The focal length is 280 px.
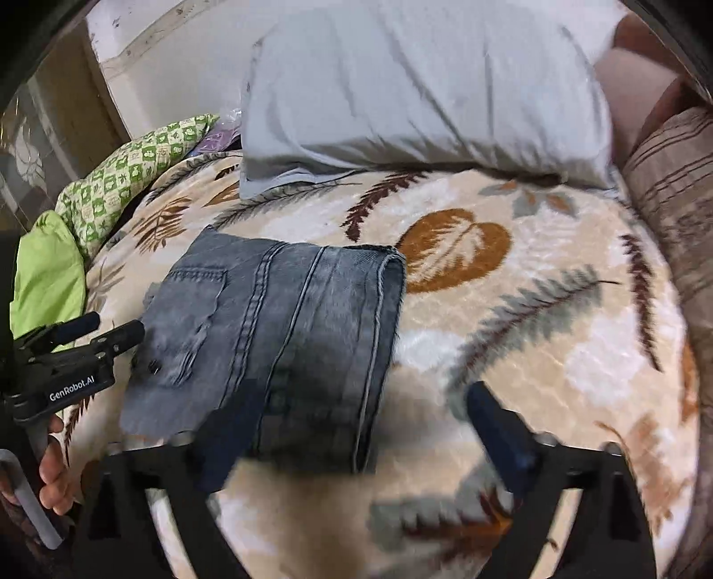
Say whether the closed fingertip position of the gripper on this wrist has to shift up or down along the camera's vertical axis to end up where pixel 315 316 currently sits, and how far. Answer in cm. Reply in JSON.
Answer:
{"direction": "up", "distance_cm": 2.8}

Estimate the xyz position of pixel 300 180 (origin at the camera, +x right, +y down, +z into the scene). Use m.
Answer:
(-0.090, -0.185, 0.371)

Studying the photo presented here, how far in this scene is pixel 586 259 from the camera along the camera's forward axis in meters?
0.240

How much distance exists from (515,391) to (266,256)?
235 millimetres

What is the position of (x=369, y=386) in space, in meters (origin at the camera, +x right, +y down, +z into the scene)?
(0.005, 0.051, 0.167)

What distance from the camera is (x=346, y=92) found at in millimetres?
296

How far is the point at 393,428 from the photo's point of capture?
18.5 cm

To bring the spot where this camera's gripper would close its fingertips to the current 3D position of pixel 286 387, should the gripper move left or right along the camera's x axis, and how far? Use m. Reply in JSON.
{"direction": "left", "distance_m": 0.049}

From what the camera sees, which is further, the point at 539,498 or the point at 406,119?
the point at 406,119

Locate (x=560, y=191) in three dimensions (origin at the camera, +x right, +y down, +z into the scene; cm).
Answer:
(30.5, -17.4, 31.1)

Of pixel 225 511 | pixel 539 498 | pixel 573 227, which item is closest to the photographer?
pixel 539 498

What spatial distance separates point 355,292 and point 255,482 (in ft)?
0.568

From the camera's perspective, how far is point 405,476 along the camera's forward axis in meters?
0.163

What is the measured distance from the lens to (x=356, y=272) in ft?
0.730

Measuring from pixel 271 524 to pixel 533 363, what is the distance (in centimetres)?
24.5

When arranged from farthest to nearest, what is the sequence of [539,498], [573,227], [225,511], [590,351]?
[573,227], [590,351], [225,511], [539,498]

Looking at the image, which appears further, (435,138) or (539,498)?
(435,138)

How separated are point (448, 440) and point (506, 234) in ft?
0.761

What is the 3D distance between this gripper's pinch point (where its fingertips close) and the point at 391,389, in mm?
82

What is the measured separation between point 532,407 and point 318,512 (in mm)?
180

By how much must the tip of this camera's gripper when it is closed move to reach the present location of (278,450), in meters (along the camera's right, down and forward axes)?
(-0.053, 0.055, 0.019)

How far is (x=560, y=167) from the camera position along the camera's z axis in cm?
27.5

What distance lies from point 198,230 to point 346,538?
0.433m

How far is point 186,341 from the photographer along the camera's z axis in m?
0.191

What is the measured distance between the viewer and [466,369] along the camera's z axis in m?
0.203

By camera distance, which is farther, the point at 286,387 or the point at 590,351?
the point at 590,351

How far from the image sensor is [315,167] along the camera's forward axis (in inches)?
14.35
